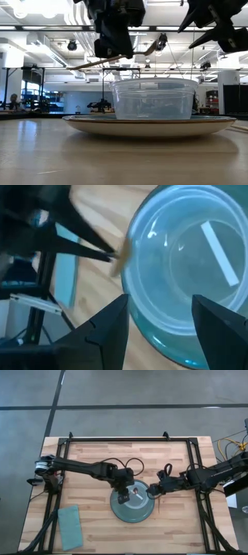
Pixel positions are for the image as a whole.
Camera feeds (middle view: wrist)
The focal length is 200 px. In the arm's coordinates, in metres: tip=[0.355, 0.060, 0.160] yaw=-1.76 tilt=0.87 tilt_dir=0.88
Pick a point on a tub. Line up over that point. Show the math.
Tub: at (194, 251)
Going straight down, the gripper lands at: (237, 291)
Gap right in the picture ≈ -0.081 m
Gap up in the picture ≈ 0.048 m
Picture right, in the arm's axes = (cos(yaw), sin(yaw)) = (cos(-1.76), sin(-1.76)) = (-0.188, -0.982)
Picture up, in the arm's axes = (-sin(yaw), cos(yaw)) = (0.982, -0.188)
Move = gap right × picture right + gap up × picture up = -0.081 × (-0.188, -0.982) + 0.048 × (0.982, -0.188) = (0.062, 0.071) m
Target = tip + move = (0.355, 0.060) + (0.062, 0.071) = (0.417, 0.131) m
Distance to move = √(0.062² + 0.071²) = 0.094 m
Lined up before moving (within 0.02 m)? 0.094 ≥ 0.02, so no
